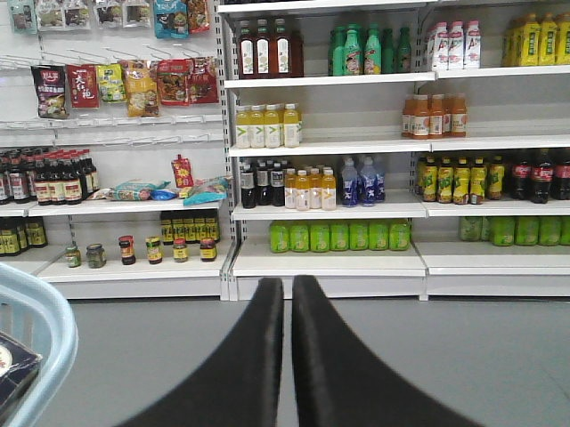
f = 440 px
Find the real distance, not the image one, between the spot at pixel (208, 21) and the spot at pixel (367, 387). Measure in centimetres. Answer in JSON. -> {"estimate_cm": 222}
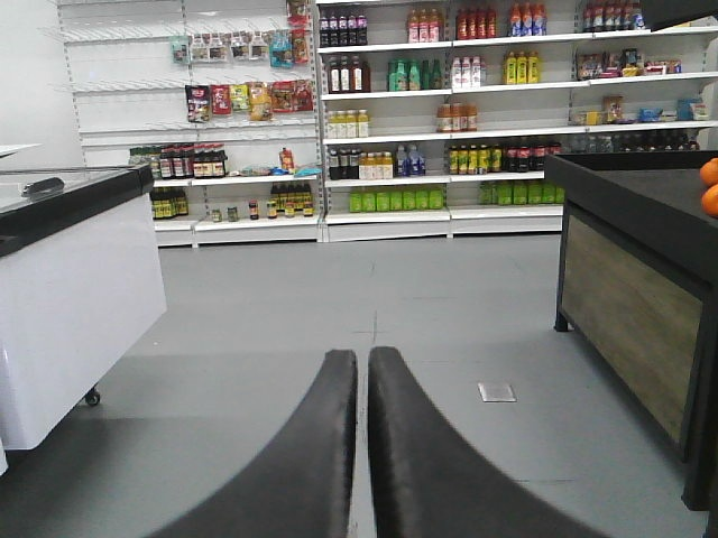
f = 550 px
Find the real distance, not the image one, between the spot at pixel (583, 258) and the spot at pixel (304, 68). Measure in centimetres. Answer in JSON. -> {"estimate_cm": 264}
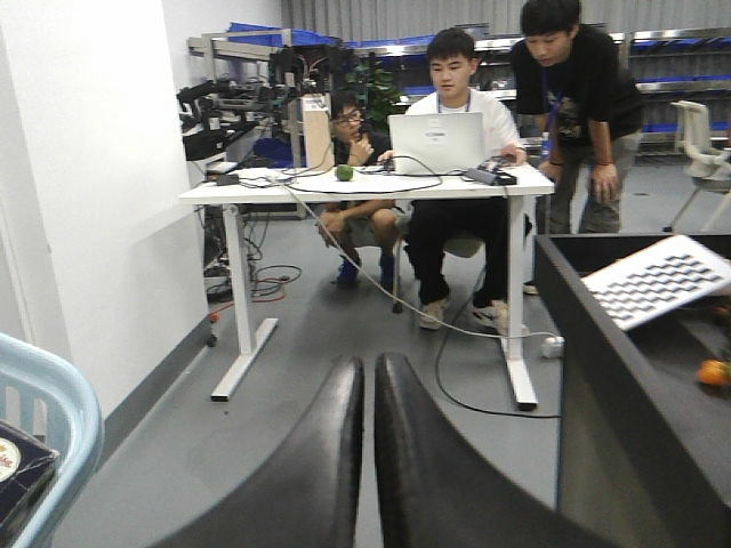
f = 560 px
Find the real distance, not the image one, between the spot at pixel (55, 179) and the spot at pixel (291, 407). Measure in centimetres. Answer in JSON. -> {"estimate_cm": 102}
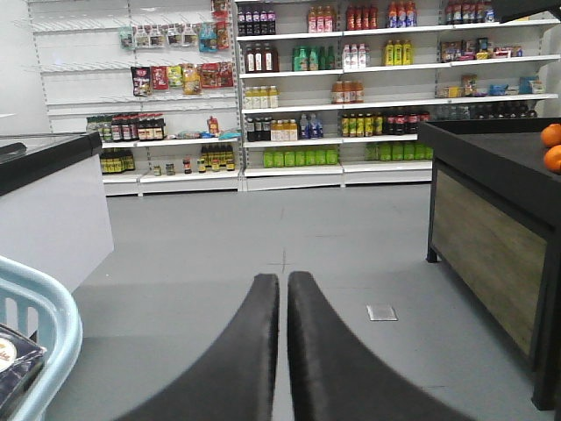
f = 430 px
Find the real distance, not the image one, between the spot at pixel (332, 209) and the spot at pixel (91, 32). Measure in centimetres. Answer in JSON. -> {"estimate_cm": 263}
